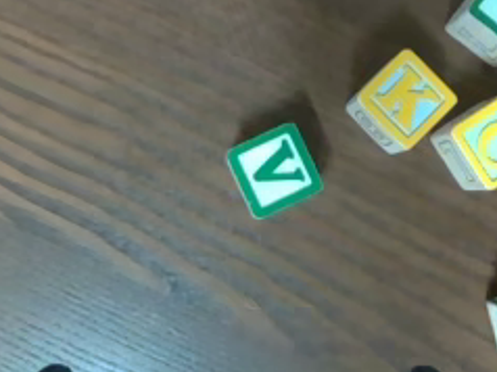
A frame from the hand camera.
- On a mirror-reversed display of this view, which side of the green-faced cube at <272, 164> would the yellow-faced cube at <401, 103> show up on, right or left?
- left
- Which way would a fan aimed from the green-faced cube at <272, 164> at the yellow-faced cube at <401, 103> push the air, right or left as seen by the camera?
- right
